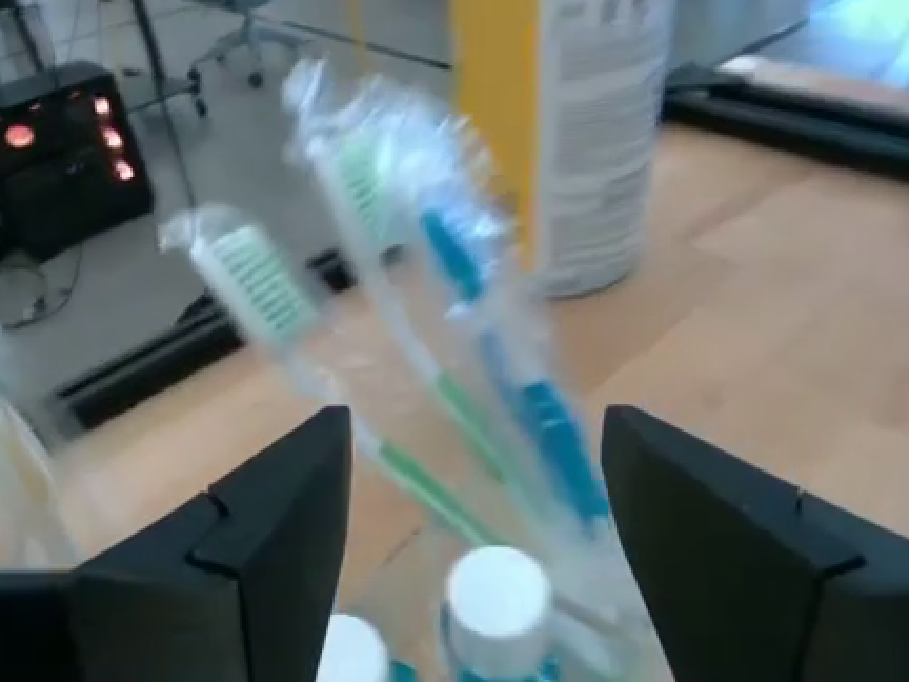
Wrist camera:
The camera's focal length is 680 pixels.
Along the camera's viewing axis, the white cap seen at 501,598 is 147 millimeters out.
Measured sideways from the fingers, the position of the white cap seen at 501,598 is 9 millimeters right.
